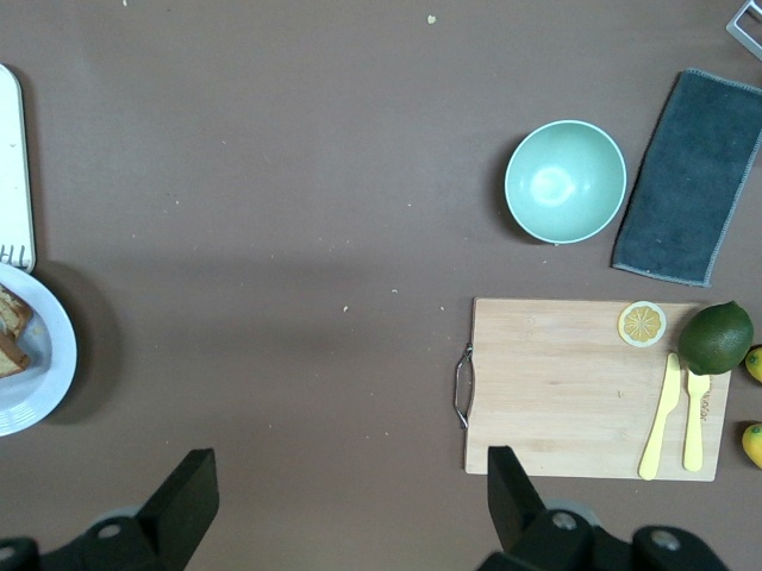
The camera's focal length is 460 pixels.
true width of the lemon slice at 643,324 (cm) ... 6
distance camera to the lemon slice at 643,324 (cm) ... 57
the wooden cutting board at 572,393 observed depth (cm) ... 59
